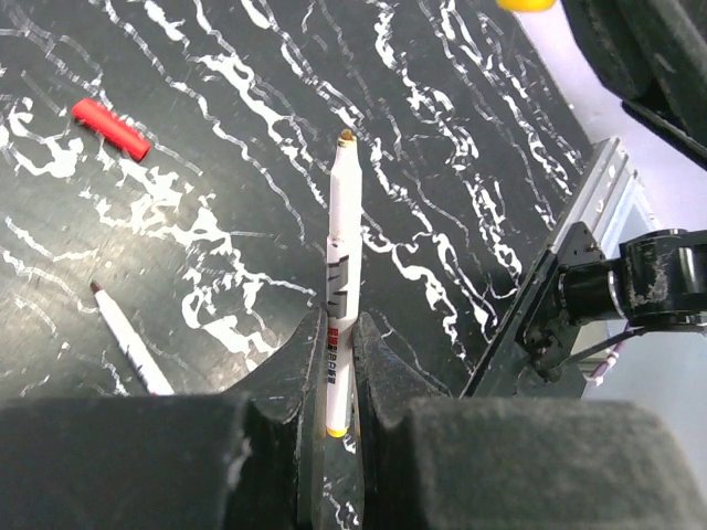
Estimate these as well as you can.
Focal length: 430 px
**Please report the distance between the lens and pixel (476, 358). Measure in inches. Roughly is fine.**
15 in

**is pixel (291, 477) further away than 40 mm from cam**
yes

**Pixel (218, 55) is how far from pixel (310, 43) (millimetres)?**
84 mm

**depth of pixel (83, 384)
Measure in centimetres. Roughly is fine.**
22 cm

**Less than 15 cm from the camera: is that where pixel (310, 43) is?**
no

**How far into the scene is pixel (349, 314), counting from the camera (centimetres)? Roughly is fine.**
13 cm

